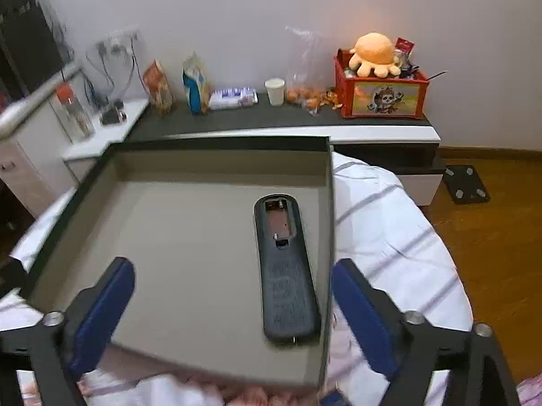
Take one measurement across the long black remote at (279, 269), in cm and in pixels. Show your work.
Real size ~ 4.3 cm
Edges: (260, 271), (309, 267)
Size in pixels = sqrt((309 - 260)**2 + (271 - 267)**2) = 49 px
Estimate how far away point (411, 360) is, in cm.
5.1
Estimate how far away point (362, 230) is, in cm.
25.3
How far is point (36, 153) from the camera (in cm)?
89.5
